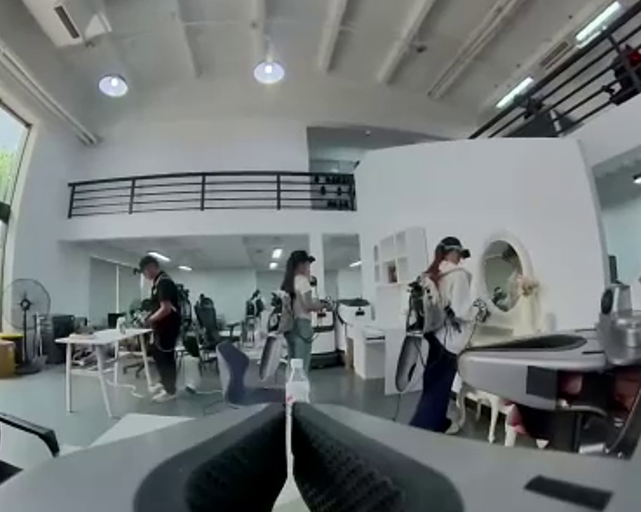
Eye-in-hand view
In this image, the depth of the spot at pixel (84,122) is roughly 169 in.
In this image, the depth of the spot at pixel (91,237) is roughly 172 in.
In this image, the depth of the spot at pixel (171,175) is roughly 195 in.
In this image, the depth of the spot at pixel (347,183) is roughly 230 in.
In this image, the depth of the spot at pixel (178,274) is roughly 260 in.
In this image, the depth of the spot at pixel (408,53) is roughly 200 in.
